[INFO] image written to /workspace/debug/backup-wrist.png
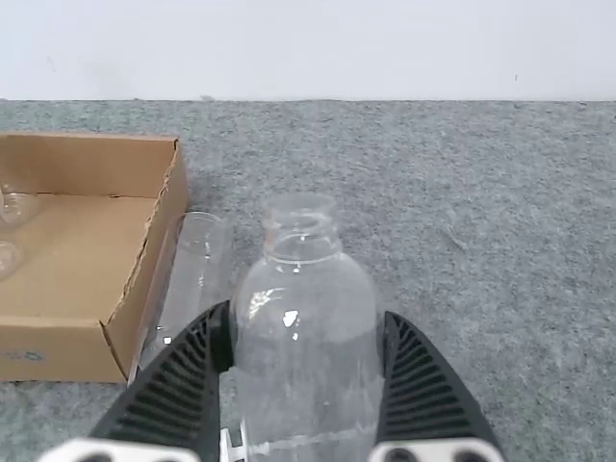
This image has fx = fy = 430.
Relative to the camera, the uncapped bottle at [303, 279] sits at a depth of 13 cm.
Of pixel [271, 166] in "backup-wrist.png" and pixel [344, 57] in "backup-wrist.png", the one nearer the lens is pixel [271, 166] in "backup-wrist.png".
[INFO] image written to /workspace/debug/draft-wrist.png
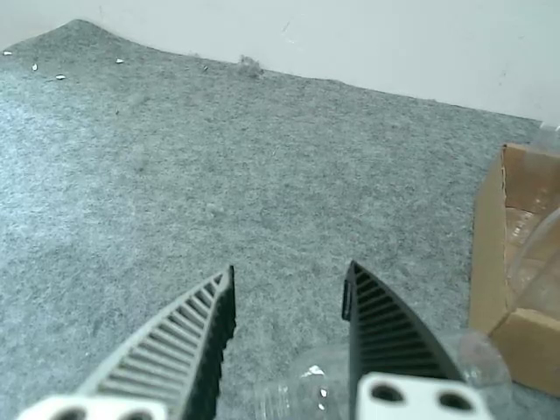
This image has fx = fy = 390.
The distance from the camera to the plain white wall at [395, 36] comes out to 50 cm.
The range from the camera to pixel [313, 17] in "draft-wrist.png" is 51 cm.
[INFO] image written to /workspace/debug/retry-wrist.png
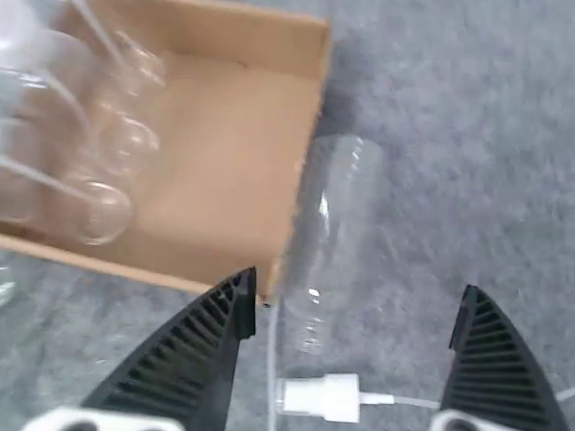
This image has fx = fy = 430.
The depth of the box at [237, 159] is 28 cm.
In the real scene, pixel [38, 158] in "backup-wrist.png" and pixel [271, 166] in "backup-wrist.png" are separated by 17 cm, point to point.
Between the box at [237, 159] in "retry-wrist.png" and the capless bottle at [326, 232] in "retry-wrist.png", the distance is 8 cm.
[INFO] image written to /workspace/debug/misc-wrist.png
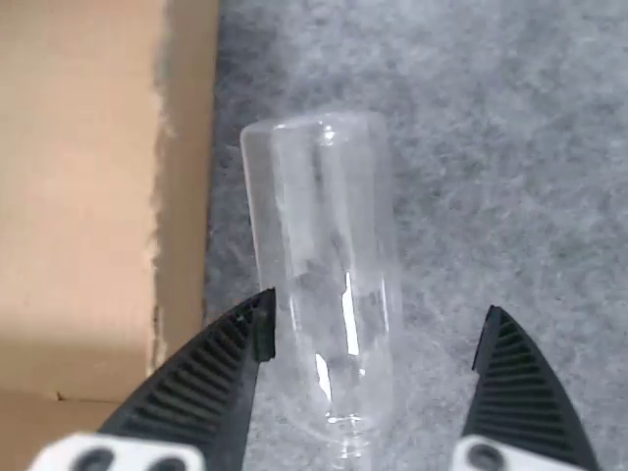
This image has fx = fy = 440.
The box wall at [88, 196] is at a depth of 16 cm.
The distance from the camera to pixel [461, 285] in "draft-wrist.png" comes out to 30 cm.
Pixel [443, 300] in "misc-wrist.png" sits 16 cm from the camera.
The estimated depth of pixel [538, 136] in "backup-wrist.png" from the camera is 45 cm.
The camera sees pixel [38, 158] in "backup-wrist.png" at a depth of 30 cm.
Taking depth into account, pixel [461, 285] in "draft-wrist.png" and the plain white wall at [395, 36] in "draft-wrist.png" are 34 cm apart.
